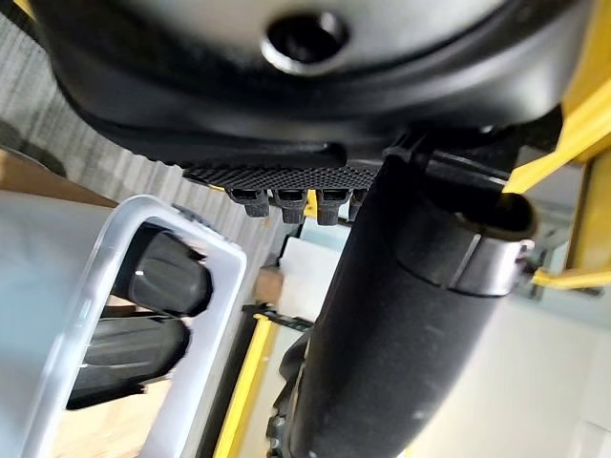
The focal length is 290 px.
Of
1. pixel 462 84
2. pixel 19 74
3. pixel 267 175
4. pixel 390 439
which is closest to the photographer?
pixel 462 84

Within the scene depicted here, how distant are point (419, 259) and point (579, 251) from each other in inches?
43.66

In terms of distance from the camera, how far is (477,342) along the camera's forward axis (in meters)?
0.06

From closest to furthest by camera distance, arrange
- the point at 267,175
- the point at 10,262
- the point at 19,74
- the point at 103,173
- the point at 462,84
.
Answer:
the point at 462,84
the point at 267,175
the point at 10,262
the point at 19,74
the point at 103,173

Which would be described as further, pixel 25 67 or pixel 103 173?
pixel 103 173

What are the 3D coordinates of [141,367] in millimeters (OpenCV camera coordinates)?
(-342, 248, 560)

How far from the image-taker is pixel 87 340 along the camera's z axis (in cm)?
37.1

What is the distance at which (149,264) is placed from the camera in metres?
0.50

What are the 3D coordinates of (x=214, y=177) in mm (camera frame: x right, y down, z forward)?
(-34, -20, 95)

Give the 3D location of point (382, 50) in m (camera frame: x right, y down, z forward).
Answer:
(0.009, -0.026, 0.040)

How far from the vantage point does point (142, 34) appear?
4.0cm

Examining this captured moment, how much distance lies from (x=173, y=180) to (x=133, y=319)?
0.67 m

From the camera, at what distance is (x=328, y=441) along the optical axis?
7.9cm

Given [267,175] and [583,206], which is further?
[583,206]

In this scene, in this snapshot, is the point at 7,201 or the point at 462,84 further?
the point at 7,201

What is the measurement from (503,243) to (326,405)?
0.06 meters

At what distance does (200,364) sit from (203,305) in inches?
5.69

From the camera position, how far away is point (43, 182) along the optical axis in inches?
19.40

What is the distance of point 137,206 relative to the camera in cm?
39.1

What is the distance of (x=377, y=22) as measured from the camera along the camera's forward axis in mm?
37

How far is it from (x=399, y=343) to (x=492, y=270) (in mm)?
23

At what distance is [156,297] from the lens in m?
0.54
